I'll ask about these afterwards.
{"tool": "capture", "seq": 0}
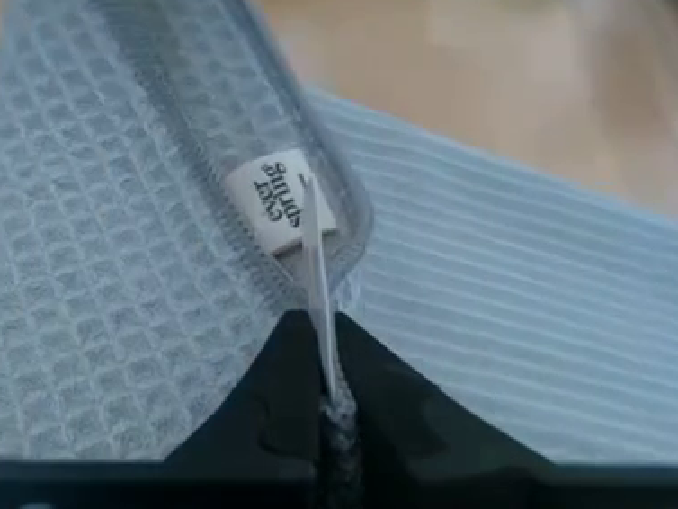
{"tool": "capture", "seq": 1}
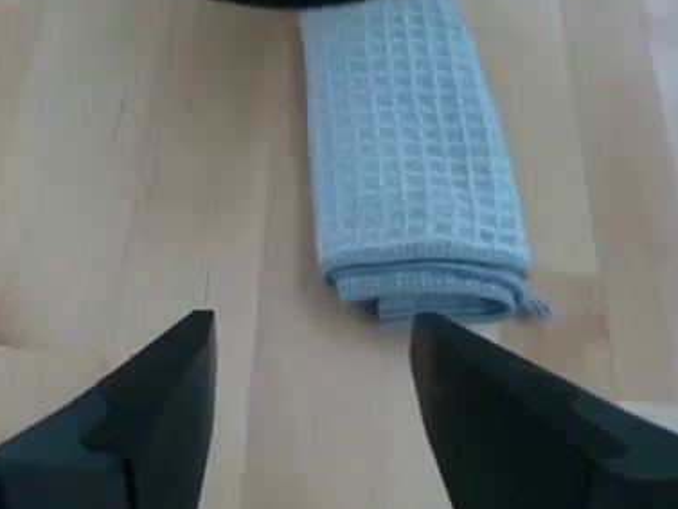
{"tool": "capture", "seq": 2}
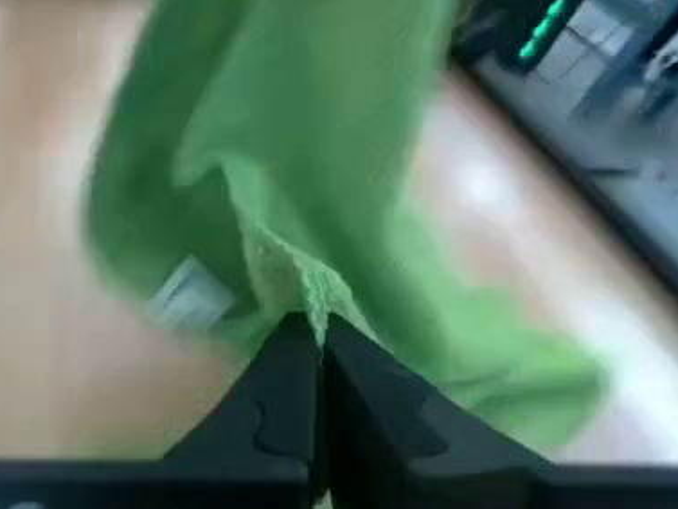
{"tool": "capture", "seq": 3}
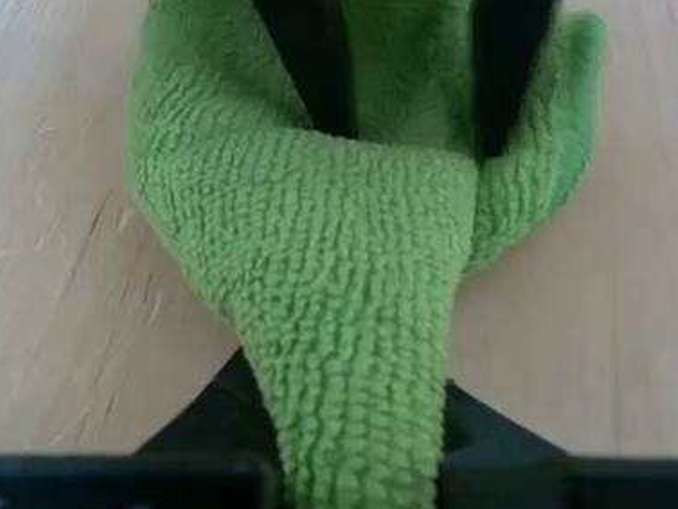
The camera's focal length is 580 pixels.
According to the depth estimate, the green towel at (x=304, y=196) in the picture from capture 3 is 8.4 cm from the camera.
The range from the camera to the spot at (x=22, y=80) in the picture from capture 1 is 19.7 cm.
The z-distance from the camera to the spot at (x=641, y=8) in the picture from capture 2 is 271.4 cm.
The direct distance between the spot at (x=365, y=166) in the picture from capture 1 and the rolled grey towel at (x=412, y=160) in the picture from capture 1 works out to 1.5 cm.
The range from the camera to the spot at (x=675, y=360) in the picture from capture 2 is 37.5 cm.
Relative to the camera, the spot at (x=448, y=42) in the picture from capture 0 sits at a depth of 28.9 cm.
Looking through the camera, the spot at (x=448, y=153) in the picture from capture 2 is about 44.9 cm away.
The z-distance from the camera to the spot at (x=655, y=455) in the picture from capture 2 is 30.6 cm.
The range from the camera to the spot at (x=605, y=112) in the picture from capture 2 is 309.5 cm.
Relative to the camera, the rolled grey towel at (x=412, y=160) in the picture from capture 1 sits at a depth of 19.6 cm.
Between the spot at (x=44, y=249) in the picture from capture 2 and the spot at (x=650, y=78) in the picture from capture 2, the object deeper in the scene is the spot at (x=650, y=78) in the picture from capture 2.
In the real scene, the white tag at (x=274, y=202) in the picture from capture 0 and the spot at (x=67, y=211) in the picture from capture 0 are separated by 5.3 cm, point to point.
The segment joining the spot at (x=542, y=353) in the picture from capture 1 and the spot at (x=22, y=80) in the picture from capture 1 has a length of 21.8 cm.
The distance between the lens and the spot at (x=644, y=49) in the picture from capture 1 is 32.1 cm.
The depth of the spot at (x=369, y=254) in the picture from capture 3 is 7.8 cm.
